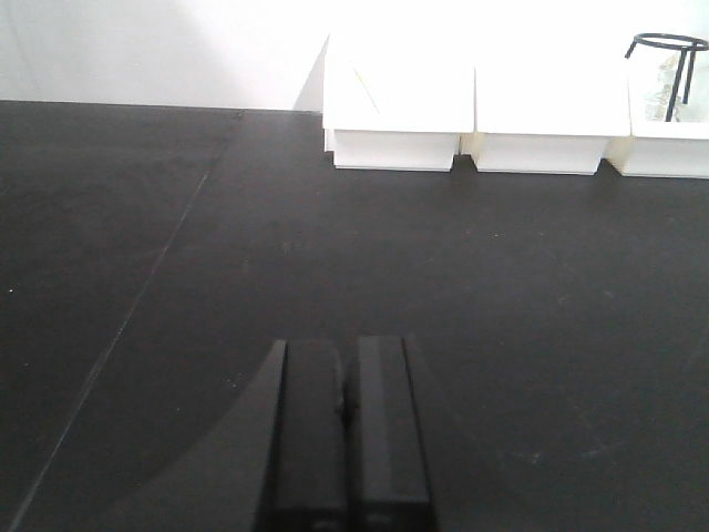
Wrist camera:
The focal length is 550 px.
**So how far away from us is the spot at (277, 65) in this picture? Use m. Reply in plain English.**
Close to 0.753 m.

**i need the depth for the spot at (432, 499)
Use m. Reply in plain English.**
About 0.069 m from the camera.

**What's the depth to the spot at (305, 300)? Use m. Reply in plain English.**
Maybe 0.391 m.

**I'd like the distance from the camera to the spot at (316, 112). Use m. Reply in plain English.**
About 0.777 m from the camera.

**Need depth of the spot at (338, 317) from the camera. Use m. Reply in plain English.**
It's about 0.376 m away.

